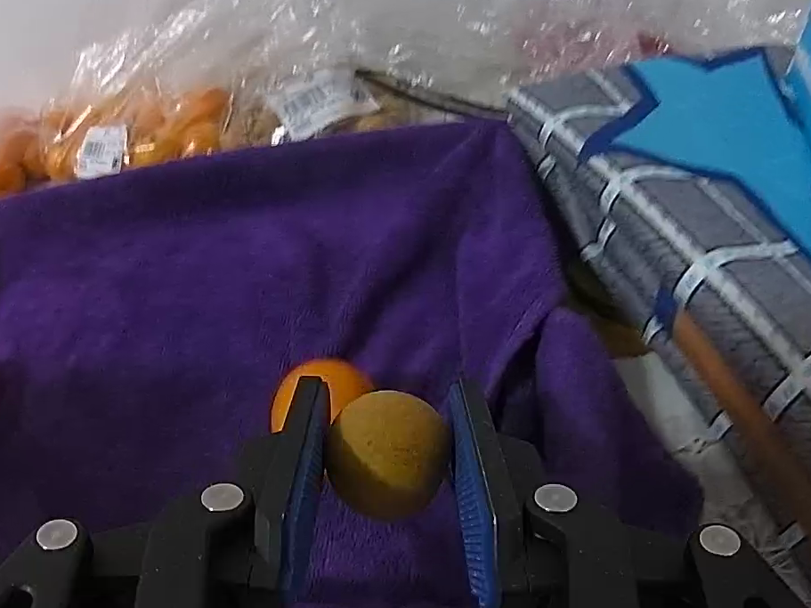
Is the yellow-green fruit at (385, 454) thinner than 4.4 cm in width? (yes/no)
Yes.
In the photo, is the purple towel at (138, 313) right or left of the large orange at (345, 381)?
left
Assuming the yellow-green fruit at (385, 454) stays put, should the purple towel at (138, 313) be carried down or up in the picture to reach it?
down
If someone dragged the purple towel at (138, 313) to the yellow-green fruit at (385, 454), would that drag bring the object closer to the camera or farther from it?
closer
